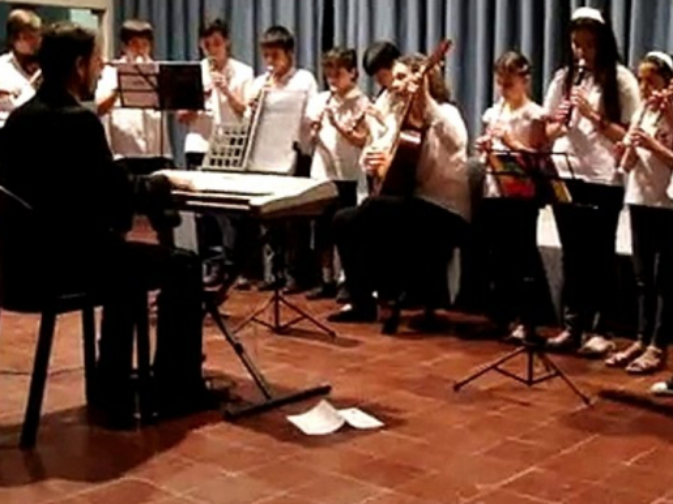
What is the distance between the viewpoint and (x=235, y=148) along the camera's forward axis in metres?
4.43

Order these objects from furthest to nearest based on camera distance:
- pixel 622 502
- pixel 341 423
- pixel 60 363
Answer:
pixel 60 363 → pixel 341 423 → pixel 622 502

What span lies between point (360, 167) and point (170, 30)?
356 cm

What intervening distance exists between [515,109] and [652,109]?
904 millimetres

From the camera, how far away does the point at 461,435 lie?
3782mm

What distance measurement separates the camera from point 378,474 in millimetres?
3420

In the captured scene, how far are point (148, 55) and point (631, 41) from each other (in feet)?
8.77

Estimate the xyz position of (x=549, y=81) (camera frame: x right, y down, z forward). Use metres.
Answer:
(1.24, -0.99, 6.65)

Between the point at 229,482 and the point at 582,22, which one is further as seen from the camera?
the point at 582,22

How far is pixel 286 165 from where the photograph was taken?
439 centimetres

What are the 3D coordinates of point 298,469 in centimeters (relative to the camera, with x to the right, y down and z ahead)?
(-11, 66, 347)

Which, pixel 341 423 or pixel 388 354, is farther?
pixel 388 354

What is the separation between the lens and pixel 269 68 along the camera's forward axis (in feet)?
20.5

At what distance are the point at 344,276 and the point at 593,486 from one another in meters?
2.57

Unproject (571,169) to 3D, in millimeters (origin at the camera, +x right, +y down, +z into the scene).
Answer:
(969, -342, 4703)

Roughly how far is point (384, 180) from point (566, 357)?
115 cm

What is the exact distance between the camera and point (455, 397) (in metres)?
4.22

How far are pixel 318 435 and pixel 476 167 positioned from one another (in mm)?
1955

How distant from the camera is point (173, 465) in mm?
3510

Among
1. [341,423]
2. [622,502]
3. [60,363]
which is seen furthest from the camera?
[60,363]

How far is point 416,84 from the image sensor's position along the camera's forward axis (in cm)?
502

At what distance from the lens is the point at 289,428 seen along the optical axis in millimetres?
3871

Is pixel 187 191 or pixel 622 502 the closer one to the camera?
pixel 622 502
